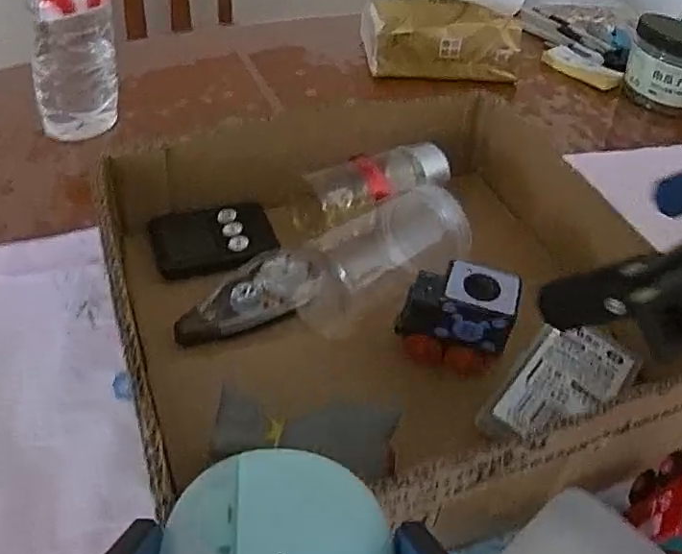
| point column 470, row 127 depth from viewpoint | 45.6 cm. |
| more distant of point column 177, row 153 / point column 304, row 466 | Point column 177, row 153. |
| true distance point column 470, row 127 to point column 304, row 466 | 35.5 cm. |
| point column 525, row 225–point column 164, row 264 distance | 21.7 cm. |
| measured depth of point column 525, row 225 | 43.4 cm. |
| measured depth of point column 129, row 55 | 62.6 cm. |
